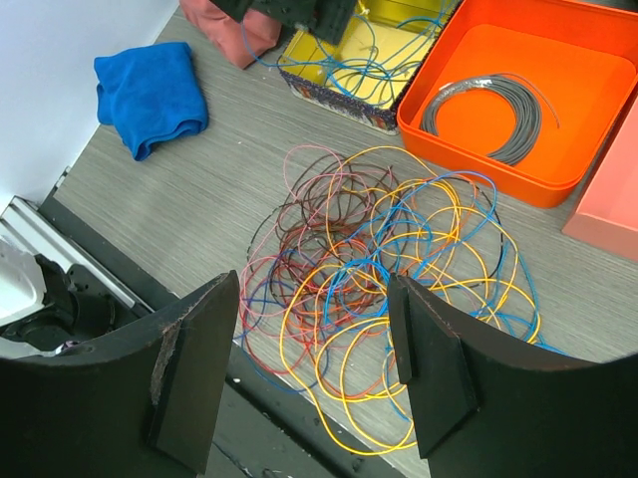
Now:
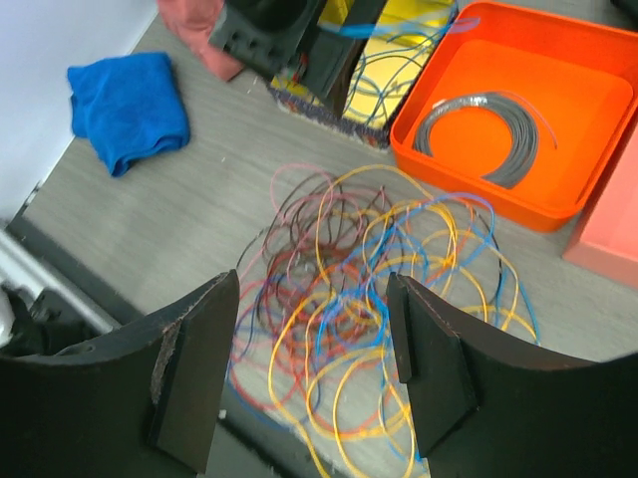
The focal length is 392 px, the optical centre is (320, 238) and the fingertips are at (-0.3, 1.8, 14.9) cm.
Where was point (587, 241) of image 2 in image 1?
[587, 213]
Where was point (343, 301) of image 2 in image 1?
[351, 273]
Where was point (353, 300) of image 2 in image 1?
[360, 272]
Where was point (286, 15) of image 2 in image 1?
out of view
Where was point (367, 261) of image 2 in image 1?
[374, 236]
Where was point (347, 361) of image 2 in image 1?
[354, 330]
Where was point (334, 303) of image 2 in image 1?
[342, 275]
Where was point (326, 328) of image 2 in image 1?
[334, 298]
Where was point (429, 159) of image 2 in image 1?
[434, 138]
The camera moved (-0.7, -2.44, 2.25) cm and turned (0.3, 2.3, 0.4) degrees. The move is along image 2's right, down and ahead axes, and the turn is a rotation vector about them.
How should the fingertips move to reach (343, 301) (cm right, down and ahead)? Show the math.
In image 1: (351, 273)
Lens distortion: small
Without the rotation = (351, 273) rotated by (-0.3, -2.3, -0.4) degrees = (335, 275)
Parallax in y = 275 - 301 = -26 px
Pixels from centre = 275 - 238 = 37 px
Depth = (focal length · move down - pixels from centre · move ahead) / parallax = (392 · (-2.44) - 37 · 2.25) / (-26) = (-956.48 - 83.25) / (-26) = -1039.73 / (-26) = 40.0 cm
Right of the camera = (x - centre x) · depth / focal length = (343 - 320) · 40.0 / 392 = 2.3 cm
Down from the camera = (y - centre y) · depth / focal length = (301 - 238) · 40.0 / 392 = 6.4 cm
From the fingertips = (right, down, depth) - fingertips = (2.3, 6.4, 40.0) - (-0.3, 1.8, 14.9) = (2.6, 4.6, 25.1) cm
Between the fingers? no
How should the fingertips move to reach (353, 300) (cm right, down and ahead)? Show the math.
In image 1: (360, 272)
Lens distortion: small
Without the rotation = (360, 272) rotated by (-0.3, -2.3, -0.4) degrees = (344, 274)
Parallax in y = 274 - 300 = -26 px
Pixels from centre = 274 - 238 = 36 px
Depth = (focal length · move down - pixels from centre · move ahead) / parallax = (392 · (-2.44) - 36 · 2.25) / (-26) = (-956.48 - 81) / (-26) = -1037.48 / (-26) = 39.9 cm
Right of the camera = (x - centre x) · depth / focal length = (353 - 320) · 39.9 / 392 = 3.4 cm
Down from the camera = (y - centre y) · depth / focal length = (300 - 238) · 39.9 / 392 = 6.3 cm
From the fingertips = (right, down, depth) - fingertips = (3.4, 6.3, 39.9) - (-0.3, 1.8, 14.9) = (3.7, 4.5, 25.0) cm
Between the fingers? no
